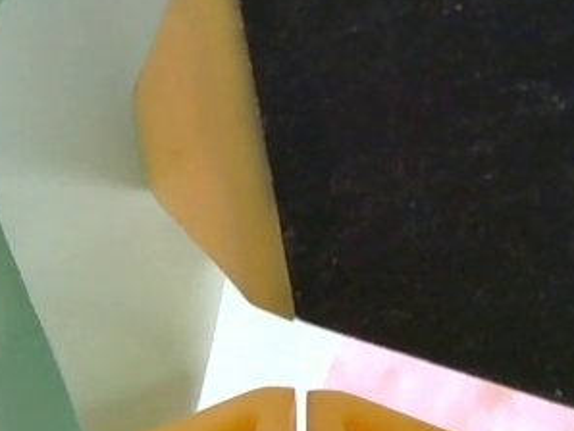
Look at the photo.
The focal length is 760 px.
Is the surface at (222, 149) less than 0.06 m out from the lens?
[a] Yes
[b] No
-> b
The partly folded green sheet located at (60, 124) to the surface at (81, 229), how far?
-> 0.016 m
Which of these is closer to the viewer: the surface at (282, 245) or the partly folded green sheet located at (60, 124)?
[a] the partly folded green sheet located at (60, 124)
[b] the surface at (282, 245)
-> b
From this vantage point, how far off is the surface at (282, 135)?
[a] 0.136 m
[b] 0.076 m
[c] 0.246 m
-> b
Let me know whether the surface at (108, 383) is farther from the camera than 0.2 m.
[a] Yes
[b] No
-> b
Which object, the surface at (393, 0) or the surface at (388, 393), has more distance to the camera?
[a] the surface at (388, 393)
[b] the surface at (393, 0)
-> a
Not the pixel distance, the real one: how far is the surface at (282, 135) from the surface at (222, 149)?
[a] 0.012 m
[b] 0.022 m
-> a
